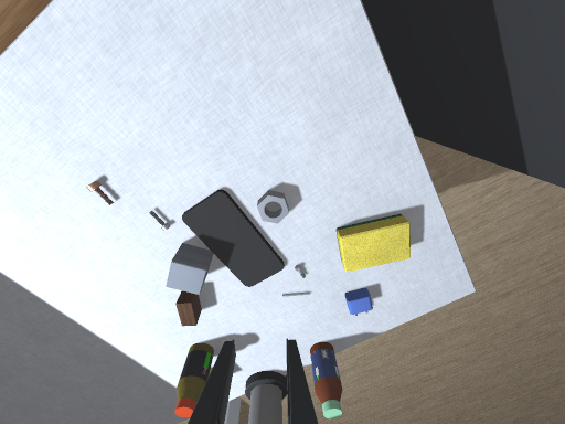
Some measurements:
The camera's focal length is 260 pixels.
Prompt: Give the 3D distance separating the sponge seen at (374, 242) and the cube seen at (189, 268). Round it.
Response: about 26 centimetres

Prompt: Range to the bolt seen at (160, 221)? Round it.
Response: about 37 centimetres

Prompt: Please report the distance between the lens and the nut seen at (270, 214). Round it.
Response: about 36 centimetres

Prompt: Is the cube seen at (189, 268) nearer than 63 centimetres to the camera or not?
Response: yes

Prompt: What's the camera's distance to pixel (403, 201)? Round it.
Response: about 37 centimetres

